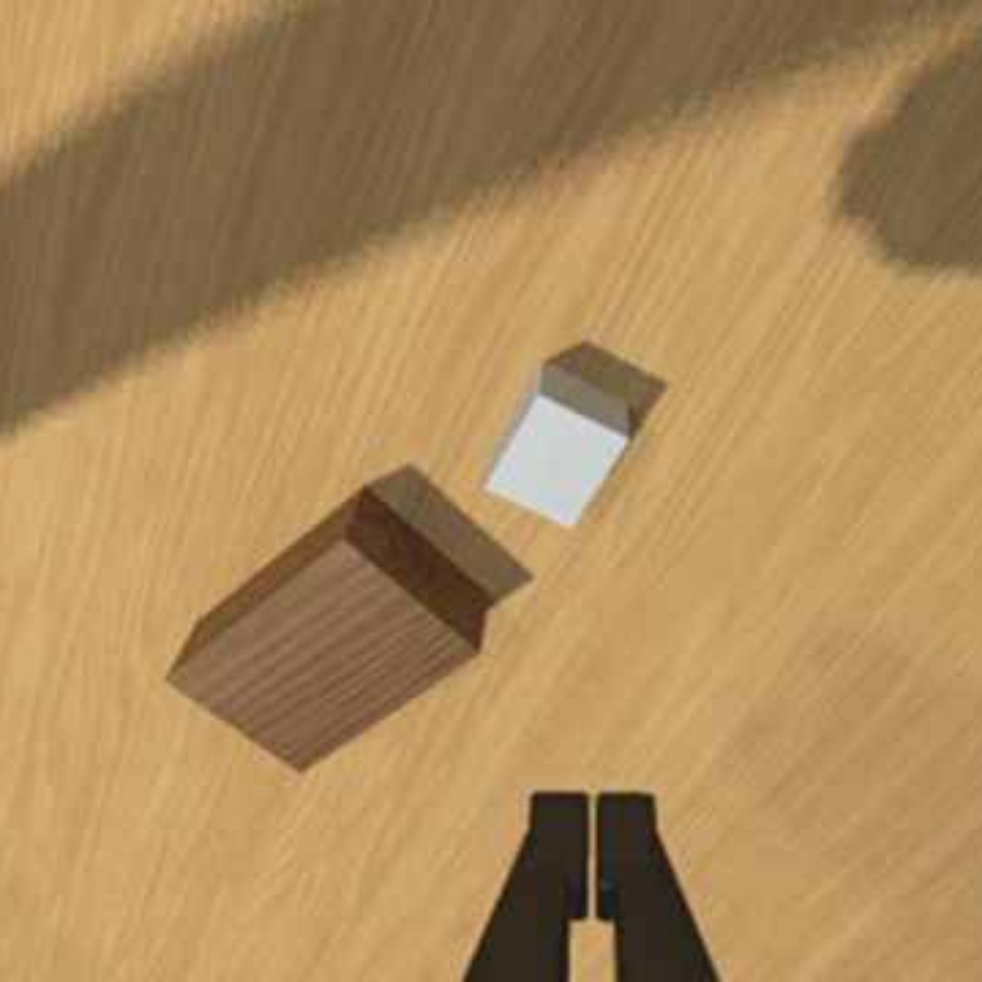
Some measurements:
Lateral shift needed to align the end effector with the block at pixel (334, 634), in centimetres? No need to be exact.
Close to 7cm left.
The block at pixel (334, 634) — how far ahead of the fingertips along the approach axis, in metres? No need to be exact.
Around 0.10m forward.
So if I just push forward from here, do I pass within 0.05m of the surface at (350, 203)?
No
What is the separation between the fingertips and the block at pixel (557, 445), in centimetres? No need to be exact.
The fingertips are 11cm from the block at pixel (557, 445).
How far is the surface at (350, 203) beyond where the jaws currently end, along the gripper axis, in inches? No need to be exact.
About 5in.
